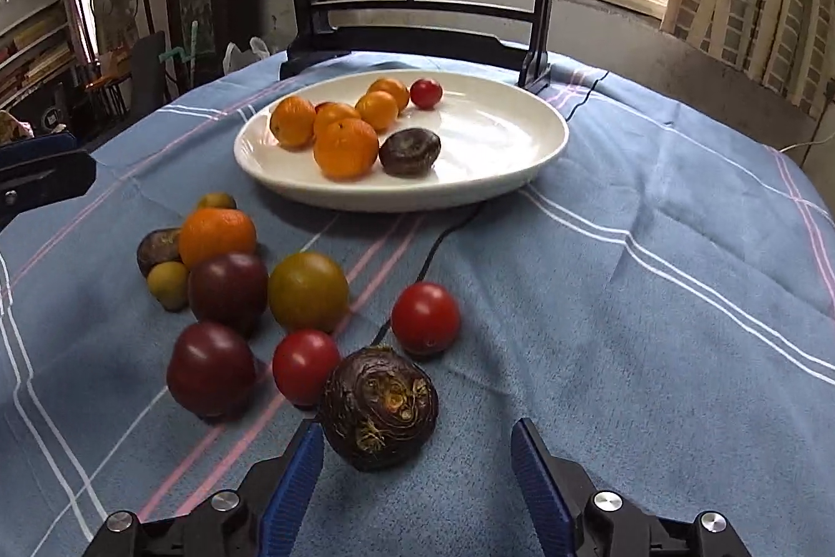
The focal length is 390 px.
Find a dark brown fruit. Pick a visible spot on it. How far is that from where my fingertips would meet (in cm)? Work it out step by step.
Where the fingertips would meet: at (421, 434), depth ≈ 12.9 cm
Dark brown fruit: at (379, 400), depth ≈ 12.8 cm
Ahead = object depth − fingertip depth = 12.8 − 12.9 = -0.1 cm
Right of the fingertips ≈ -1.4 cm
Down from the fingertips ≈ -1.2 cm
Distance = √(ahead² + right² + down²) = √((-0.1)² + (-1.4)² + (-1.2)²) = 1.8 cm
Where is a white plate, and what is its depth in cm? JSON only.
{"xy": [497, 132], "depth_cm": 28.8}
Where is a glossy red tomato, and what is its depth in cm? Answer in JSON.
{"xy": [424, 93], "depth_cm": 31.1}
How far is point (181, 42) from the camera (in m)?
1.17
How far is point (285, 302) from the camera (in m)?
0.16
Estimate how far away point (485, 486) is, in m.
0.13
